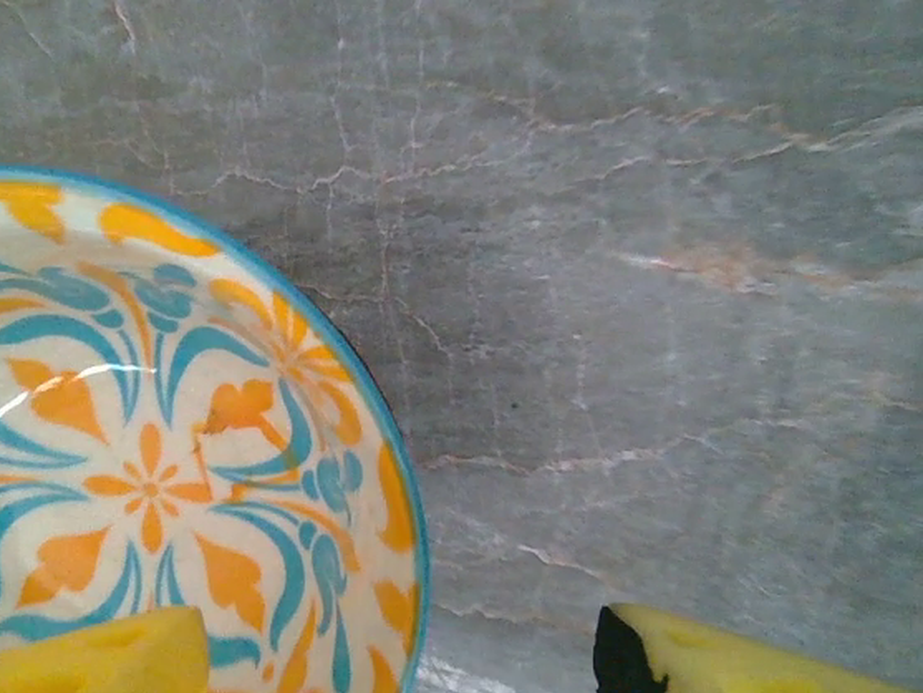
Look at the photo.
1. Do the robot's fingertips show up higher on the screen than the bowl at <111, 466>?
no
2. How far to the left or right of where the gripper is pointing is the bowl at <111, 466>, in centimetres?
6.2 to the left
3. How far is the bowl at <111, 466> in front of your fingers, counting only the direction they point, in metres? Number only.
0.053
